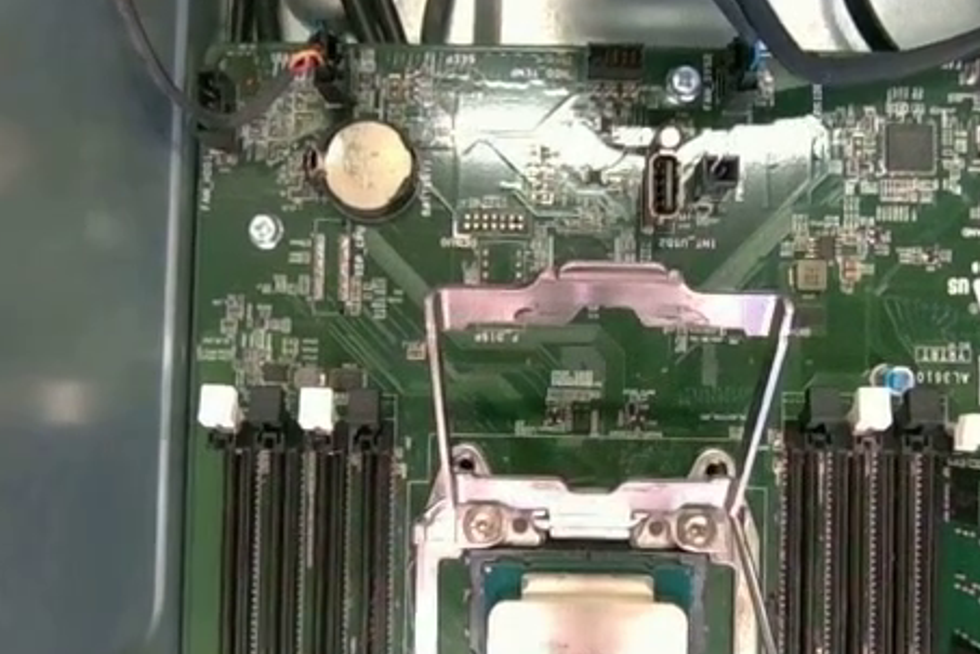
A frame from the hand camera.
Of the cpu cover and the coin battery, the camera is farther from the coin battery.
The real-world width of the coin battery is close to 21 mm.
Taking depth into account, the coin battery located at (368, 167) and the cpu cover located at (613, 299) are 76 mm apart.
